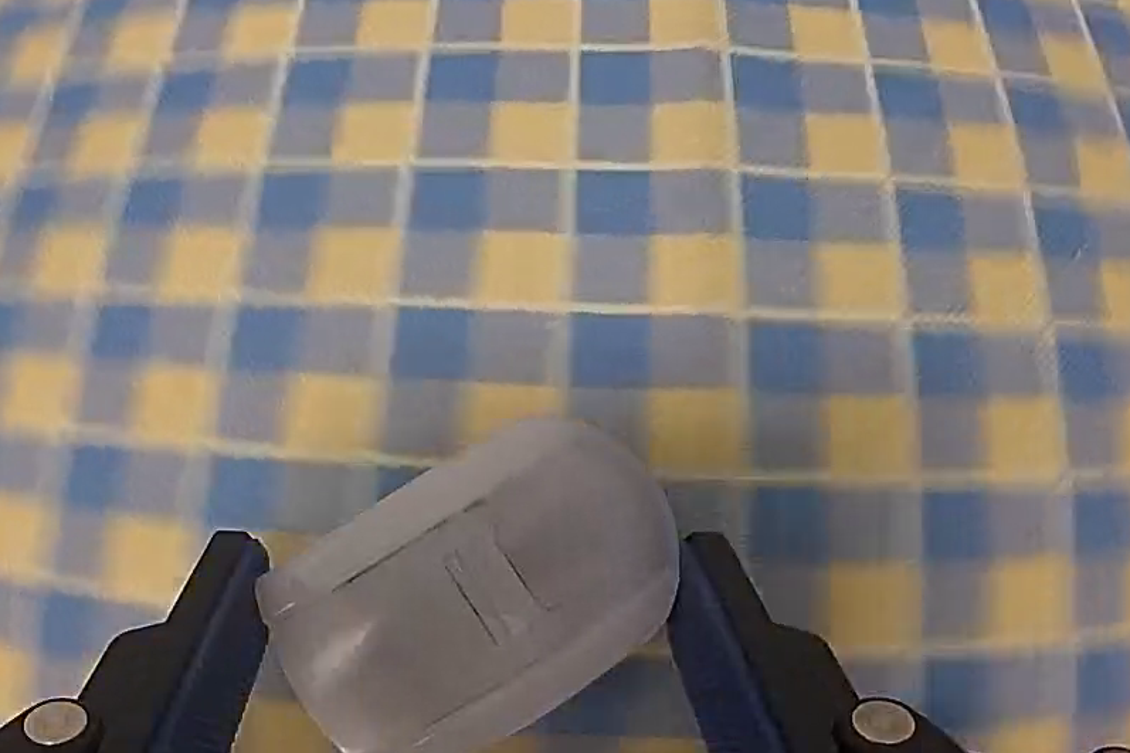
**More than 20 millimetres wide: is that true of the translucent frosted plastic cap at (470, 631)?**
yep

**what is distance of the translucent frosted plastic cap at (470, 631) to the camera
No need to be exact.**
11 centimetres

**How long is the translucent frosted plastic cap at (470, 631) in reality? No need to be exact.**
6 centimetres

